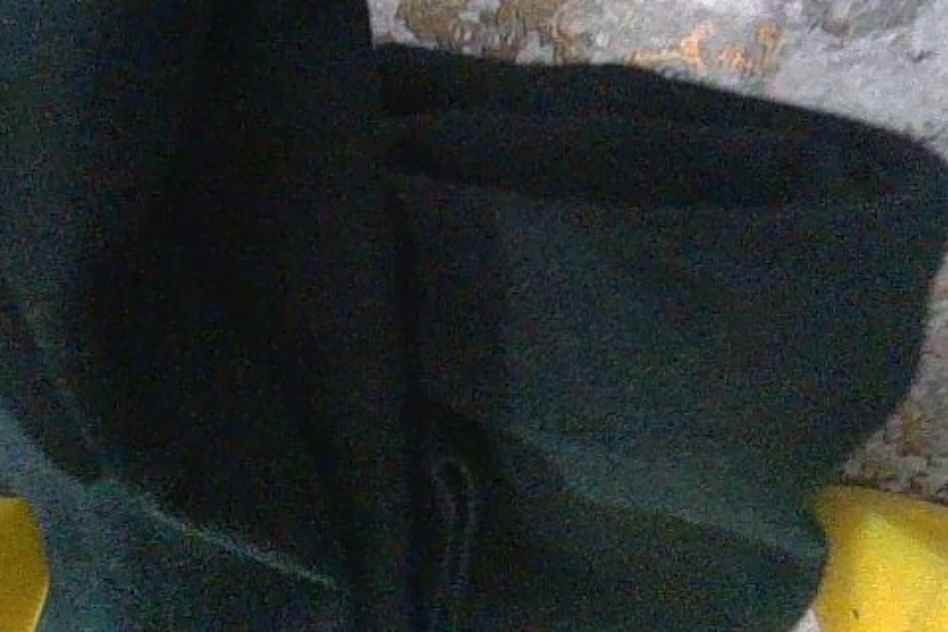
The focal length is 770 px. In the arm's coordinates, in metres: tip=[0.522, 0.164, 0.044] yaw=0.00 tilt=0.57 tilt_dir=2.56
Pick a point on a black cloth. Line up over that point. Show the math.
Black cloth: pixel (405, 378)
Going straight down, the gripper lands at: (424, 531)
Gap right in the picture ≈ 0.001 m
Gap up in the picture ≈ 0.022 m
Picture right, in the arm's axes = (cos(yaw), sin(yaw)) = (cos(0.00), sin(0.00)) = (1.000, 0.000)
Picture up, in the arm's axes = (-sin(yaw), cos(yaw)) = (0.000, 1.000)
Move = gap right * picture right + gap up * picture up = 0.001 * (1.000, 0.000) + 0.022 * (0.000, 1.000) = (0.001, 0.022) m
Target = tip + move = (0.522, 0.164) + (0.001, 0.022) = (0.523, 0.186) m
Length of the move = sqrt(0.001^2 + 0.022^2) = 0.022 m
Already lined up (within 0.02 m)? 0.022 >= 0.02, so no
